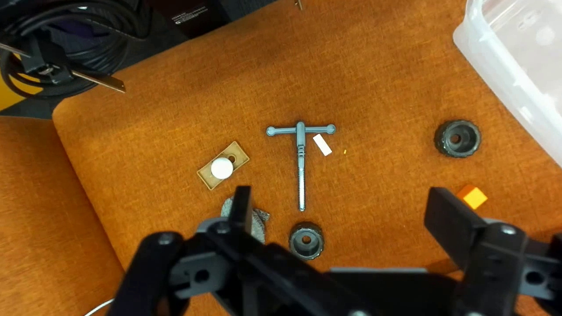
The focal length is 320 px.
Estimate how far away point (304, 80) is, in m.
0.53
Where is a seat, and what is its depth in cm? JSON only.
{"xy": [382, 87], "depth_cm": 52.2}
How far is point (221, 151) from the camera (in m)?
0.55
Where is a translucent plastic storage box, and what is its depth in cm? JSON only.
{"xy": [505, 70], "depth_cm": 39.1}
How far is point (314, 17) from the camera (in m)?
0.53
